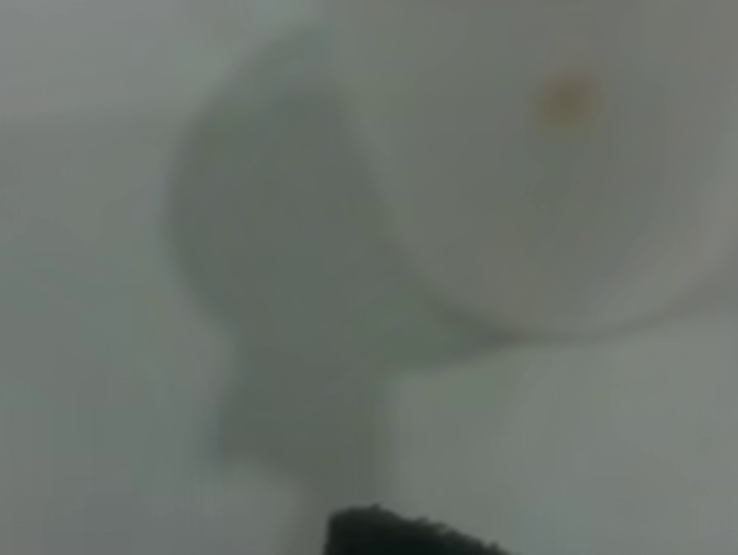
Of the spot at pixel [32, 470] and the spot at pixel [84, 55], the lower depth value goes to the spot at pixel [32, 470].
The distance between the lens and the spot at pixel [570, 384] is 0.244 metres.
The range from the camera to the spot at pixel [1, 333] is 0.257 metres.
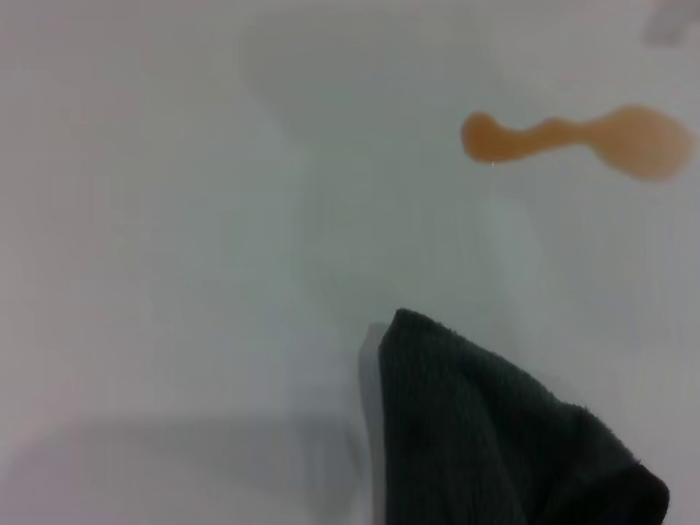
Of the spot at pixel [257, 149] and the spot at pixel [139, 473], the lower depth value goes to the spot at pixel [139, 473].
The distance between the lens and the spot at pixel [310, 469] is 0.207 metres.
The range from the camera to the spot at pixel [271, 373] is 0.218 metres.
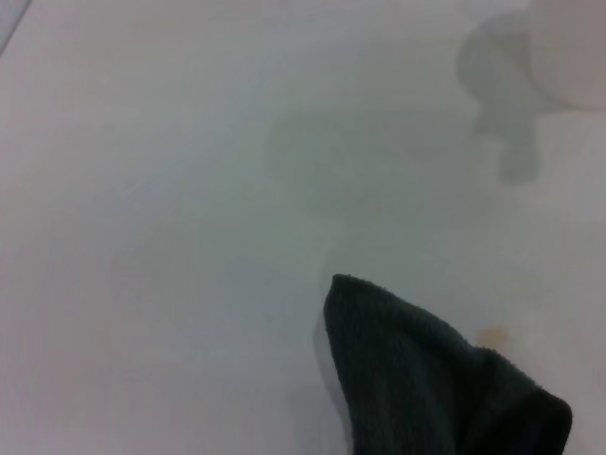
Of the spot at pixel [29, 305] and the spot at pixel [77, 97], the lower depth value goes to the spot at pixel [29, 305].
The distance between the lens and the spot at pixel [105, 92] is 0.333 metres.
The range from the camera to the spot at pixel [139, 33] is 0.353 metres.
